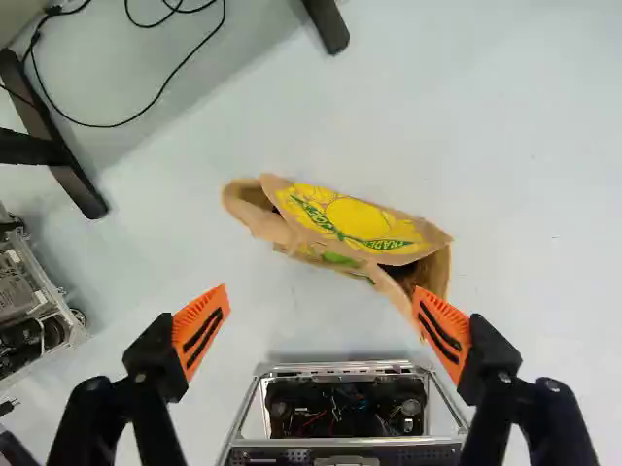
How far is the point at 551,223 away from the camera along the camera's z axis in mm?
696

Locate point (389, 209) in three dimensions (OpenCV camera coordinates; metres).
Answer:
(0.209, -0.099, 0.704)

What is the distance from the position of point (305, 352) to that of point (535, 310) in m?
0.76

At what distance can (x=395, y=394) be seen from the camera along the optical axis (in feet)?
2.19

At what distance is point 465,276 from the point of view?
0.73 metres

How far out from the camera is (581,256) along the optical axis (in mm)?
706

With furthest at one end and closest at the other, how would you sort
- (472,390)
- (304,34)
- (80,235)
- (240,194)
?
(80,235), (304,34), (240,194), (472,390)

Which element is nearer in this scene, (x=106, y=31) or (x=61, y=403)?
(x=106, y=31)

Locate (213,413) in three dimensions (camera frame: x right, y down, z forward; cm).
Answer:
(-38.8, 62.4, 84.3)

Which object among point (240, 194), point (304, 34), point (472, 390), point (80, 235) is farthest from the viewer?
point (80, 235)

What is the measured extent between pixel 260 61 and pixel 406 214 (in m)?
0.60

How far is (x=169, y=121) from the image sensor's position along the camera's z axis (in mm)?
686

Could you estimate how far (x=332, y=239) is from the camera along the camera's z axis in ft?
1.50

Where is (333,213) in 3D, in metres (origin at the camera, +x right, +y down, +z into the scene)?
(0.036, -0.074, 0.592)

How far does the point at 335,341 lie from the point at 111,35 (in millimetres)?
1160

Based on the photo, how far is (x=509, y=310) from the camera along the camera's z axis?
74.3cm

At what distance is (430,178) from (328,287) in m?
0.46

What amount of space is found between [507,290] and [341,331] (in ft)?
1.78

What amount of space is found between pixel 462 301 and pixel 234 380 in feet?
2.68

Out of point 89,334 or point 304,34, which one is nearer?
point 304,34

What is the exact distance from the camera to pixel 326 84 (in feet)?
2.16

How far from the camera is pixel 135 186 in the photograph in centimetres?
72.1
